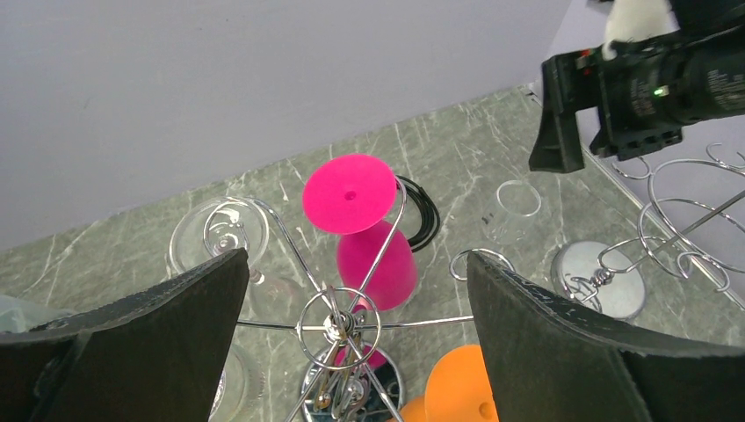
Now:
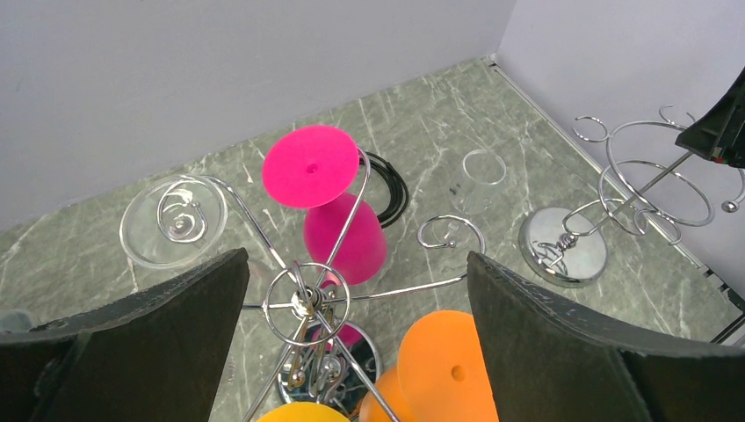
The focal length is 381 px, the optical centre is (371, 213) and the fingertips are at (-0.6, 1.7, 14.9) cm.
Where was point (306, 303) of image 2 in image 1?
[339, 328]
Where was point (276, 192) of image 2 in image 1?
[314, 217]
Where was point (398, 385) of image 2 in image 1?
[424, 416]
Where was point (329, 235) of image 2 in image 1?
[363, 261]
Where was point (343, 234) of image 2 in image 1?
[377, 262]
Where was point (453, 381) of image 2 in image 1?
[481, 418]
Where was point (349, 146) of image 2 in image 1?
[387, 176]
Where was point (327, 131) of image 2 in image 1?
[367, 160]
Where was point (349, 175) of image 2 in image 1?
[386, 204]
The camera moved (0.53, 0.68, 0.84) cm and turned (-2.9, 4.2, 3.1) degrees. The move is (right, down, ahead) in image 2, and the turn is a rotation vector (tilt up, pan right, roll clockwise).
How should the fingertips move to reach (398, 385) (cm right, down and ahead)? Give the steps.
Match in image 1: (424, 416)
Lens distortion: small
Without the rotation = (424, 416) rotated by (2.9, -4.2, -3.1) degrees = (405, 388)
Disparity in x = 405 - 398 = 7 px, too small to triangulate
Depth by eye ≈ 22.2 cm
Right of the camera = (x - centre x) × depth / focal length = (398 - 371) × 22.2 / 381 = 1.6 cm
Down from the camera = (y - centre y) × depth / focal length = (385 - 213) × 22.2 / 381 = 10.0 cm
Offset = (right, down, depth) - fingertips = (1.6, 10.0, 22.2) - (-0.6, 1.7, 14.9) = (2.2, 8.3, 7.3) cm
Would the fingertips close on that exact spot? no
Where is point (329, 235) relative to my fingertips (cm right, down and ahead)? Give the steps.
Match in image 1: (363, 261)
Lens distortion: small
Without the rotation = (363, 261) rotated by (2.9, -4.2, -3.1) degrees = (337, 243)
Disparity in x = 337 - 329 = 8 px, too small to triangulate
Depth by eye ≈ 34.5 cm
Right of the camera = (x - centre x) × depth / focal length = (329 - 371) × 34.5 / 381 = -3.8 cm
Down from the camera = (y - centre y) × depth / focal length = (235 - 213) × 34.5 / 381 = 2.0 cm
Offset = (right, down, depth) - fingertips = (-3.8, 2.0, 34.5) - (-0.6, 1.7, 14.9) = (-3.2, 0.3, 19.6) cm
Would the fingertips close on that exact spot? no
